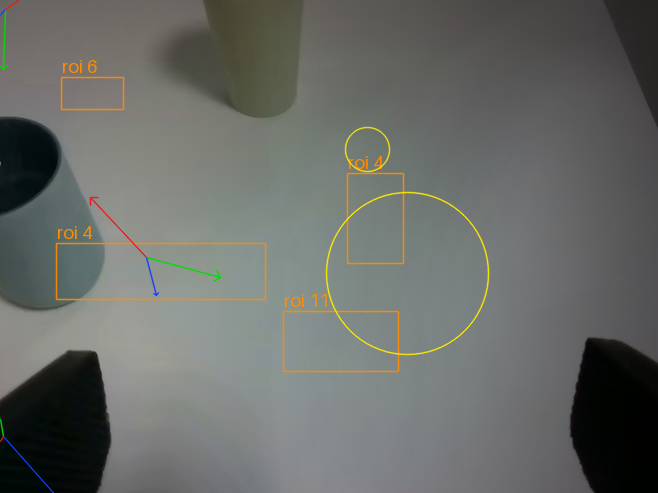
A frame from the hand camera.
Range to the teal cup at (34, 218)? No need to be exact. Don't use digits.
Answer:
Twenty-five centimetres.
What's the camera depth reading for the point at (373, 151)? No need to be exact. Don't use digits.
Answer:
Forty-one centimetres.
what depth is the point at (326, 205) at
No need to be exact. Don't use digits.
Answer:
Thirty-eight centimetres.
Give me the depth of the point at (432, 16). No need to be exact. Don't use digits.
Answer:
Fifty-one centimetres.
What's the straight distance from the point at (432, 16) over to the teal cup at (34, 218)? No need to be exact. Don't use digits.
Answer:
Forty-two centimetres.
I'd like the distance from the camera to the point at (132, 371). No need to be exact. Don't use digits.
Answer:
Thirty centimetres.
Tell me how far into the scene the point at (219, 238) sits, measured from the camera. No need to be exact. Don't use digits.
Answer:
Thirty-six centimetres.
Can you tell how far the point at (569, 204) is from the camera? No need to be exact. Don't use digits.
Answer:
Forty centimetres.
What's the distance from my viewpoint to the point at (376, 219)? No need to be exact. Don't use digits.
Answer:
Thirty-eight centimetres.
